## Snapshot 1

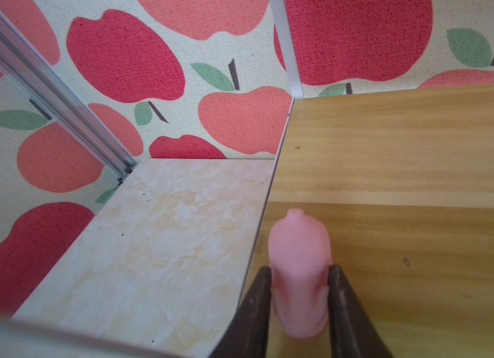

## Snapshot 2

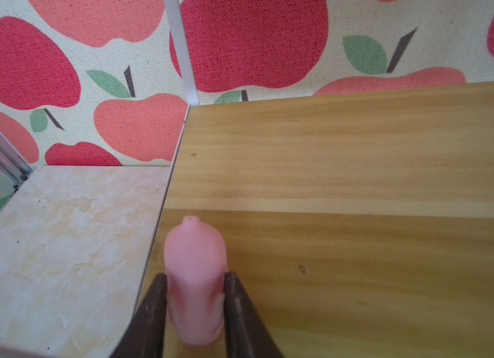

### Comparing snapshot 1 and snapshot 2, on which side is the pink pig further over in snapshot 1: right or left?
right

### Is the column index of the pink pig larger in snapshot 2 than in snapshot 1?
no

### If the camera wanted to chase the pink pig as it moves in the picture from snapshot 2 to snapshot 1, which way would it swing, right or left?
right

